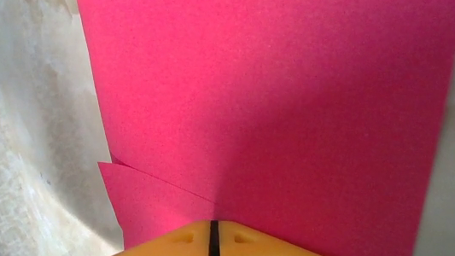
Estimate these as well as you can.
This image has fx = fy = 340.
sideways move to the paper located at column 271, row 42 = 1 centimeter to the right
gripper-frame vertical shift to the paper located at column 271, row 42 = 6 centimeters up
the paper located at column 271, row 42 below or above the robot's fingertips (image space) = above
